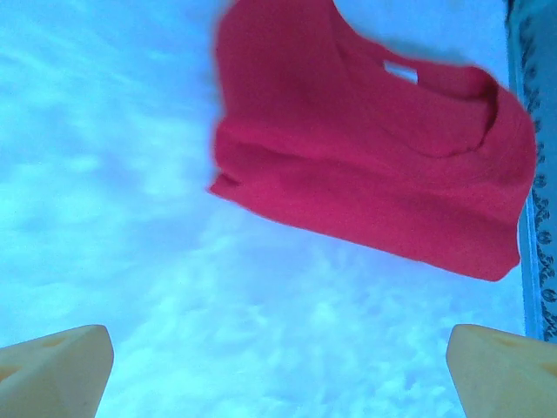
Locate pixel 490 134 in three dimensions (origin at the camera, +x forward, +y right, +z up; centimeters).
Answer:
(25.9, 16.1, 6.0)

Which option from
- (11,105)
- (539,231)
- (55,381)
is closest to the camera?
(55,381)

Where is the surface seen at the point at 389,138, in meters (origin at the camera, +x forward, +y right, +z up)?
(0.239, 0.078, 0.052)

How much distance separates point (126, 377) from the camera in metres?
0.227

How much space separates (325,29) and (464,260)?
0.194 meters

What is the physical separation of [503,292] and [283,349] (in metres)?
0.201

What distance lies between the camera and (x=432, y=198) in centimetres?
24.8

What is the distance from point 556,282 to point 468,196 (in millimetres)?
182

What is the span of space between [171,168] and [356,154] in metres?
0.131

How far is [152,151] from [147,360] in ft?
0.475

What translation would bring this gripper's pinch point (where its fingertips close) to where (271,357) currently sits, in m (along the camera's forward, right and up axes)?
(0.155, -0.006, -0.070)

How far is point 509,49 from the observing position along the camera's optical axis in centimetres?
37.8

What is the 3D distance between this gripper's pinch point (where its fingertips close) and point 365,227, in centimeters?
15.9

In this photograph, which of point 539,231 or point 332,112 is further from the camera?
point 539,231

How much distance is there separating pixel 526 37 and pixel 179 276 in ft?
1.420

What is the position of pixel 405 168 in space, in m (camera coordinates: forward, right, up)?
(0.241, 0.089, 0.031)

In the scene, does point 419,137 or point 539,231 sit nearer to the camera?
point 419,137

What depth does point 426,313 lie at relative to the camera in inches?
10.95

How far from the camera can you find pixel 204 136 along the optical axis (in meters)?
0.251

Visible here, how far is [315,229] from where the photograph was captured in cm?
24.4

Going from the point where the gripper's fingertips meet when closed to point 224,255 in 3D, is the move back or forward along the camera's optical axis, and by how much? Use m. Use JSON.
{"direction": "forward", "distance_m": 0.154}

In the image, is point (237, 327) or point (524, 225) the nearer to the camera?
point (237, 327)

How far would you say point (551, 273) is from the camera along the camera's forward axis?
13.54 inches

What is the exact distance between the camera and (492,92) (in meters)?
0.266

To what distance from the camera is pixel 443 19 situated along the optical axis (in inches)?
12.09

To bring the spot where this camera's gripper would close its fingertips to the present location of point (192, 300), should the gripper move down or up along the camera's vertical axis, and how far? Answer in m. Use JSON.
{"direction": "down", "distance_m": 0.026}

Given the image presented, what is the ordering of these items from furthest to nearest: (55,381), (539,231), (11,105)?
(539,231)
(11,105)
(55,381)
